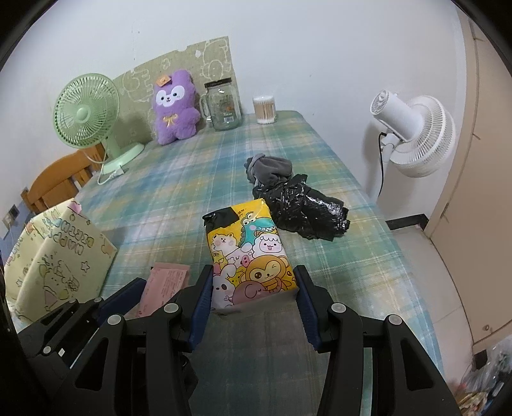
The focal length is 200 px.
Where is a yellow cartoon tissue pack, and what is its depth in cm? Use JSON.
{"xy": [248, 252], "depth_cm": 11.4}
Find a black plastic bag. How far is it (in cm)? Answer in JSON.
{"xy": [304, 211], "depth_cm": 18.1}
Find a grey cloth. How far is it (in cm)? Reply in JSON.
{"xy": [268, 168], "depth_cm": 23.3}
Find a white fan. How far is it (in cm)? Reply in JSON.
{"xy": [412, 134], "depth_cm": 38.9}
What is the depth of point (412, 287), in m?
0.127
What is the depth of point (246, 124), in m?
0.495
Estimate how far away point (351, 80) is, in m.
0.463
